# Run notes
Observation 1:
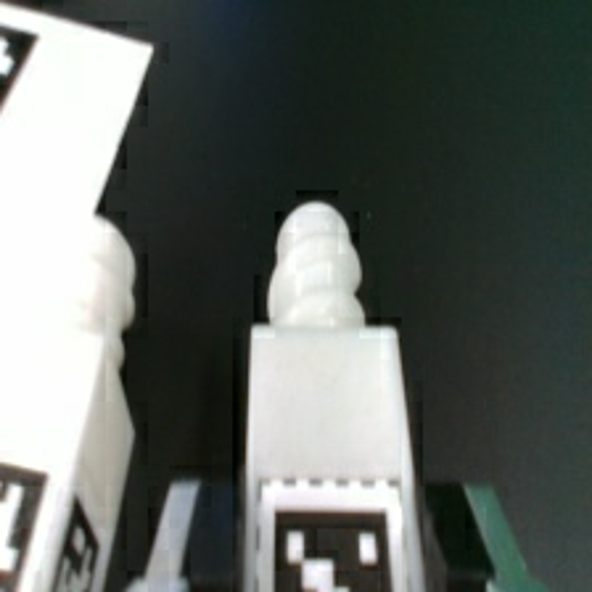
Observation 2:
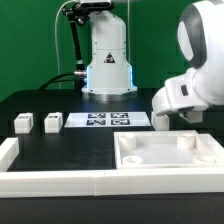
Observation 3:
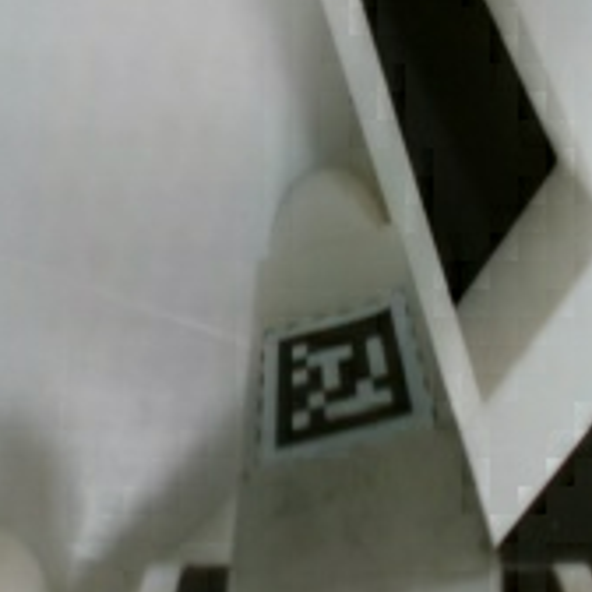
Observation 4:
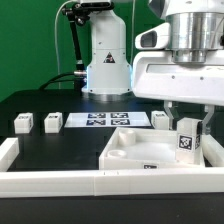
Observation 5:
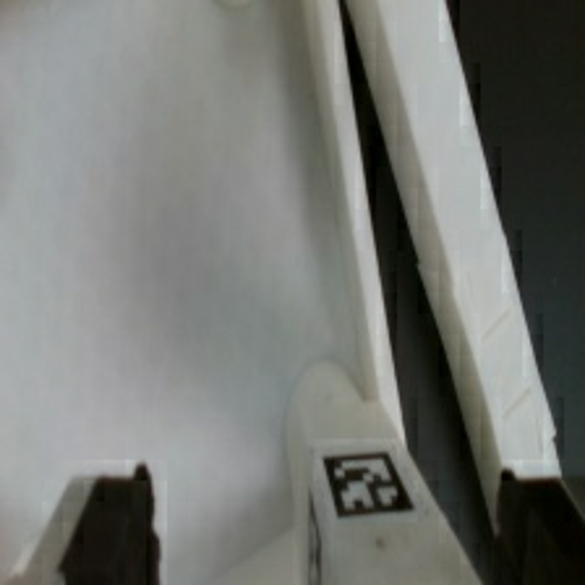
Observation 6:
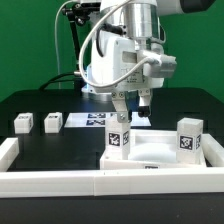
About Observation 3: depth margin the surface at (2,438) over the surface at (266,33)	2.5 centimetres.
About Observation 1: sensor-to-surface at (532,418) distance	13.3 centimetres.
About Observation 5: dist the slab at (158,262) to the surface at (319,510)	8.5 centimetres.
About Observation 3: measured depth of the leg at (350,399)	8.1 centimetres.
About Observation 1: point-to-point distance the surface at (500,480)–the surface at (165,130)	13.7 centimetres.
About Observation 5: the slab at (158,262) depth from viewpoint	15.7 centimetres.
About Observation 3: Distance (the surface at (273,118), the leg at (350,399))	6.7 centimetres.
